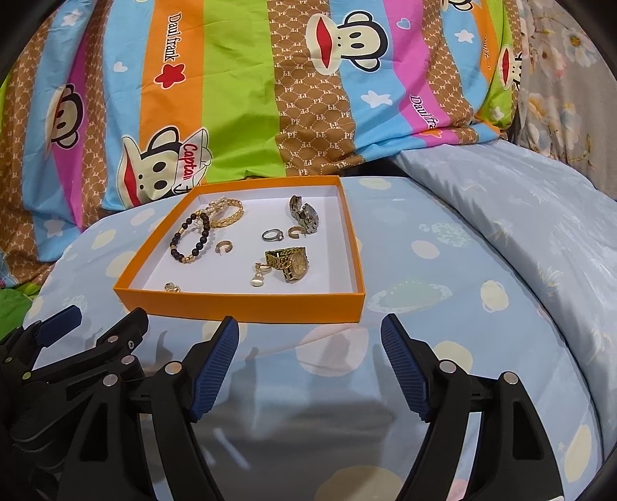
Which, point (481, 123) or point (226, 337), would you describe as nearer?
point (226, 337)

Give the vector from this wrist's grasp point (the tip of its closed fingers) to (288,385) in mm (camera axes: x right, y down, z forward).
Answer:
(-14, 41, 3)

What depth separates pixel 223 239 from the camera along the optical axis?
0.833ft

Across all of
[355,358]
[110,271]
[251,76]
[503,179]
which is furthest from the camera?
[251,76]

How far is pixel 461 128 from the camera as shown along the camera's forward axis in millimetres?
440

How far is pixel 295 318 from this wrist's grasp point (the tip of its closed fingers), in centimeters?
3.5

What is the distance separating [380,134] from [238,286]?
0.38 m

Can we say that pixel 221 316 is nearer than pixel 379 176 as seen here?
Yes

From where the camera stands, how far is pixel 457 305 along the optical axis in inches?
6.60

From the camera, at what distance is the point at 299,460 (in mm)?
95

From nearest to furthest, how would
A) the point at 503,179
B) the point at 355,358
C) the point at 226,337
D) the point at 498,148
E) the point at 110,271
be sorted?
the point at 226,337 → the point at 355,358 → the point at 110,271 → the point at 503,179 → the point at 498,148

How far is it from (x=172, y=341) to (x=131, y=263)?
3.57 inches

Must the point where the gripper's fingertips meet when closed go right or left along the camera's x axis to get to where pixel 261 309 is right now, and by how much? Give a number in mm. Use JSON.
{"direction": "left", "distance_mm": 34}

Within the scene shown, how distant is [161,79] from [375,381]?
583mm

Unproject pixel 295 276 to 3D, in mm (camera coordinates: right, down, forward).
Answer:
(-11, 14, 198)

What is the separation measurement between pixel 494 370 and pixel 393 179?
32.8cm

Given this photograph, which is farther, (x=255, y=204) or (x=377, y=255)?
(x=255, y=204)

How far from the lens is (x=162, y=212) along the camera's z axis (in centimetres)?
31.8

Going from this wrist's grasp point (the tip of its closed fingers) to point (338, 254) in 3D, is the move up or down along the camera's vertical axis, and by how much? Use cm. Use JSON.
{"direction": "up", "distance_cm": 4.1}

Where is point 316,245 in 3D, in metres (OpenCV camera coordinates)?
(0.006, -0.014, 0.237)

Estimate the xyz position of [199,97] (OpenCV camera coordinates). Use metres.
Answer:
(-0.213, -0.313, 0.347)

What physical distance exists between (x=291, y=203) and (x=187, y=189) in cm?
22.5

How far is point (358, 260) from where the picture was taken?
17.0 centimetres

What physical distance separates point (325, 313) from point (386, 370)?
0.185ft

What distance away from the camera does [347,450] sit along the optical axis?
9.9cm

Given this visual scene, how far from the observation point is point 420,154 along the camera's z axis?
364mm

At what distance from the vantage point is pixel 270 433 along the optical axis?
0.11 meters
